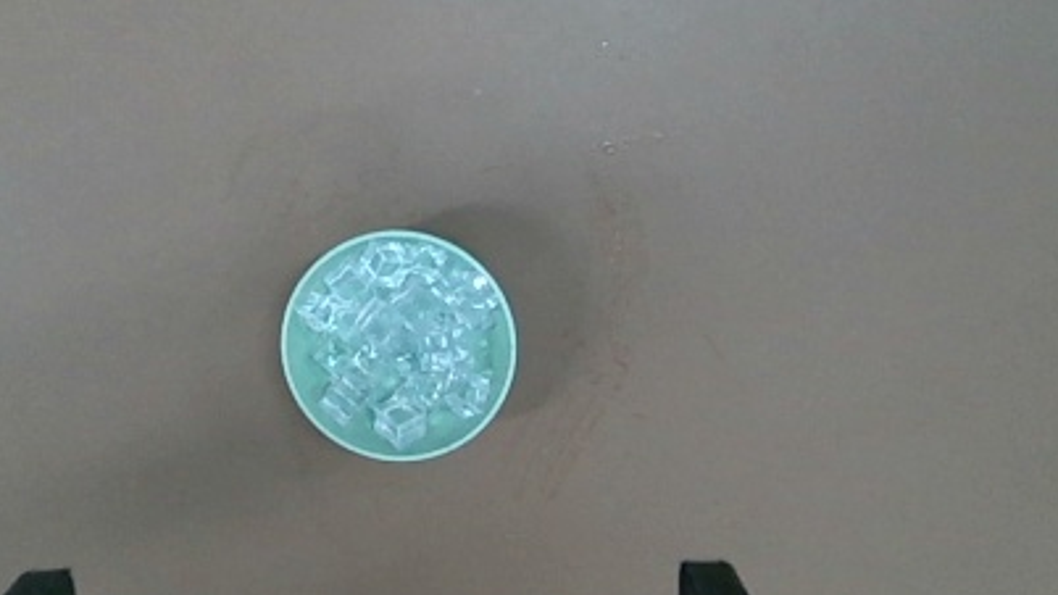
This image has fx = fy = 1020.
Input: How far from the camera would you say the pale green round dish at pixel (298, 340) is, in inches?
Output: 23.1 in.
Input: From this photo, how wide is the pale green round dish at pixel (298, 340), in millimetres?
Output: 133 mm.
